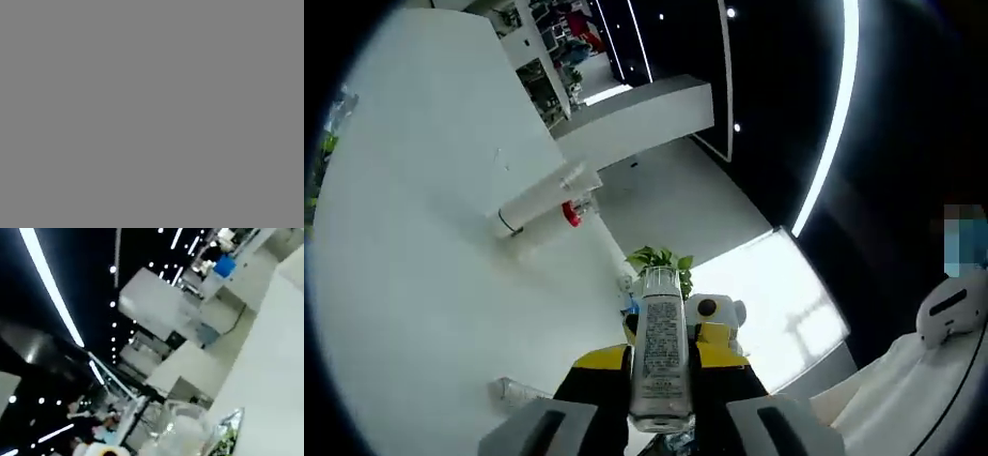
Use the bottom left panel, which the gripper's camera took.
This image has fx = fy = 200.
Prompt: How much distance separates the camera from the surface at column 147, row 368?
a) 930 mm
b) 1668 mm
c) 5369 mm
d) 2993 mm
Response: c) 5369 mm

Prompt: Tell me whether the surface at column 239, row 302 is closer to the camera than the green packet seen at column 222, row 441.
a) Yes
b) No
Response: b) No

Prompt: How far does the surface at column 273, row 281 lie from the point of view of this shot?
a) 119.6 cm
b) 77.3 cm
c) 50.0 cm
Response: b) 77.3 cm

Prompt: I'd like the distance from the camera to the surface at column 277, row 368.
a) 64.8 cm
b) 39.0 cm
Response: b) 39.0 cm

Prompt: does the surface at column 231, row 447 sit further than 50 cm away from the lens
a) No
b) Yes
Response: a) No

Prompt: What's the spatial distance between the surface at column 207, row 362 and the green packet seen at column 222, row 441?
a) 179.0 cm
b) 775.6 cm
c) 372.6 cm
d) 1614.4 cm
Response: a) 179.0 cm

